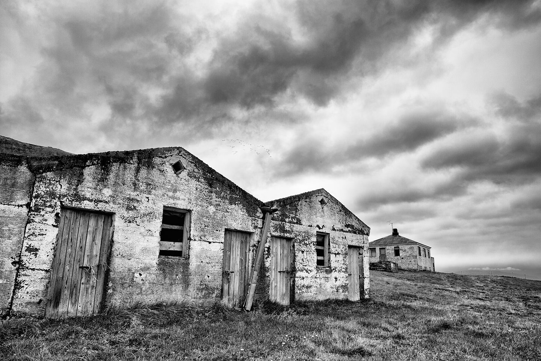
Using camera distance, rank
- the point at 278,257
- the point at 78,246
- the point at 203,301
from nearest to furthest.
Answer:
1. the point at 78,246
2. the point at 203,301
3. the point at 278,257

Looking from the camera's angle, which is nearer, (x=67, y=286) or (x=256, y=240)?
(x=67, y=286)

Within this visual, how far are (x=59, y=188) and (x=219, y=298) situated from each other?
5.19 m

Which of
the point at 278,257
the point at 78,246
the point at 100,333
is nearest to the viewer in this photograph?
the point at 100,333

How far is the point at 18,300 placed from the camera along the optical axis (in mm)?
6809

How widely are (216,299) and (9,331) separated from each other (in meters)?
4.85

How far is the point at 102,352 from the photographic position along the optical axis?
5676mm

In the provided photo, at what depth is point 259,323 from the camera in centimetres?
844

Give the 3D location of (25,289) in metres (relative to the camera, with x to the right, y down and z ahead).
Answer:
(-5.14, 2.28, 6.93)

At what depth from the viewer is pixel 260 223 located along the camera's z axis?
37.0 ft

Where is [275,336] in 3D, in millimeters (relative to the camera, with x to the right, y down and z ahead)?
(111, 3416, 7242)

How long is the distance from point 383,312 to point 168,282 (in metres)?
7.44

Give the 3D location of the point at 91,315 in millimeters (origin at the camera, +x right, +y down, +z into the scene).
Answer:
(-4133, 3124, 7637)

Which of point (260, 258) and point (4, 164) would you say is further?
point (260, 258)

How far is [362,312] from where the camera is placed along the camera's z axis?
1143cm

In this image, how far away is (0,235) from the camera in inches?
267

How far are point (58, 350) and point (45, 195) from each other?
11.2 ft

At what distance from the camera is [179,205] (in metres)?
9.38

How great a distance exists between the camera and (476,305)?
48.0 feet

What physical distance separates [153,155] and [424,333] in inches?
334

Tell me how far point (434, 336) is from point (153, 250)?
7321mm

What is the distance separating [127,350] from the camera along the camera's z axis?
5.83 metres
